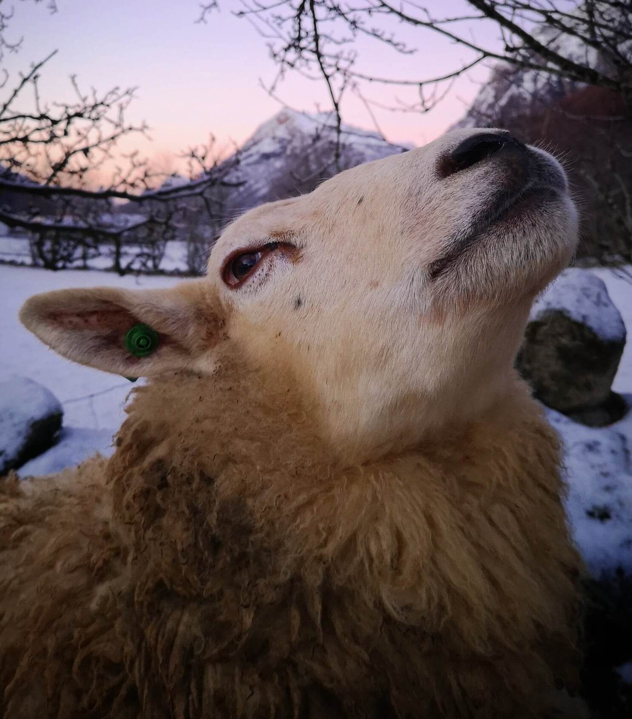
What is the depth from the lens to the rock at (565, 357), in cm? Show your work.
Edges: (577, 268), (577, 422)
Real size across the view ≈ 23.3 cm
Size in the image = 422 - 268 = 154 px
Focal length ≈ 600 px
Distance from the camera = focal length · real size / size in the image = 600 · 23.3 / 154 = 90.8 cm
